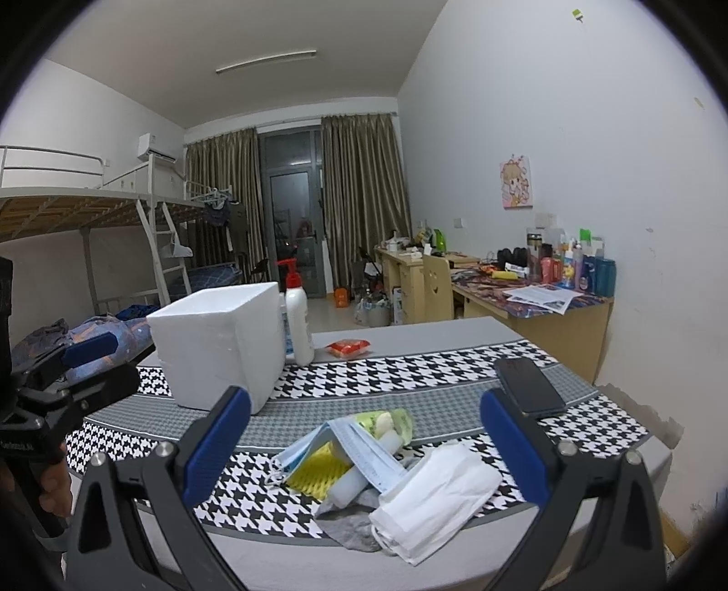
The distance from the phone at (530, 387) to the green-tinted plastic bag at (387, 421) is 224 millimeters.
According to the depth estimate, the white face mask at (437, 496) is 187 millimeters from the camera.
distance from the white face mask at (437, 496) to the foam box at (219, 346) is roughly 301 millimeters
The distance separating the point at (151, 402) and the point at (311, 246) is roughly 3722 millimeters.
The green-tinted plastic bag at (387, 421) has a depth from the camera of 283 millimeters.
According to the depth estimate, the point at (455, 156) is 1997 millimeters from the camera.
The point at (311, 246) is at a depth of 3905 millimeters.
